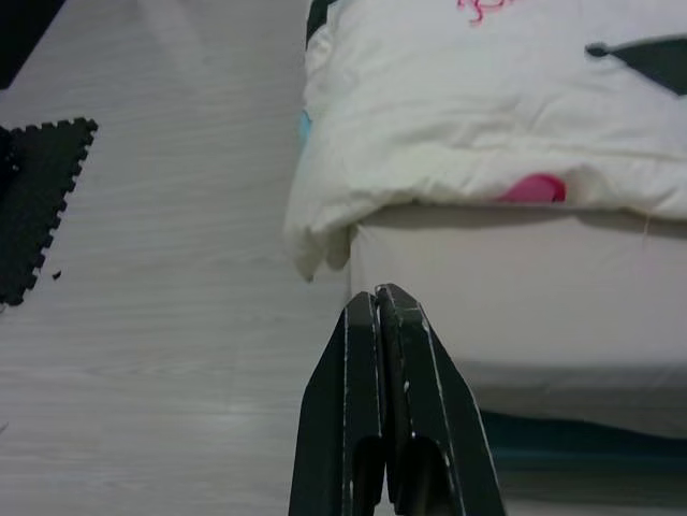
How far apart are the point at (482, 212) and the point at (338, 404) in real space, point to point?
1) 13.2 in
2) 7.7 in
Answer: 1)
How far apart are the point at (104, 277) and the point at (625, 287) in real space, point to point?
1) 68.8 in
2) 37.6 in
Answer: 2)
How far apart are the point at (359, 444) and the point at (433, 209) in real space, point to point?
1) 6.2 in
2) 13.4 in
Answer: 2)
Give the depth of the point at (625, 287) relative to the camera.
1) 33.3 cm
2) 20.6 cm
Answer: 1)
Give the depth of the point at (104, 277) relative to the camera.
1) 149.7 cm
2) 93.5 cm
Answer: 2)
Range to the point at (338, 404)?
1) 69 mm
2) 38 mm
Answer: 1)
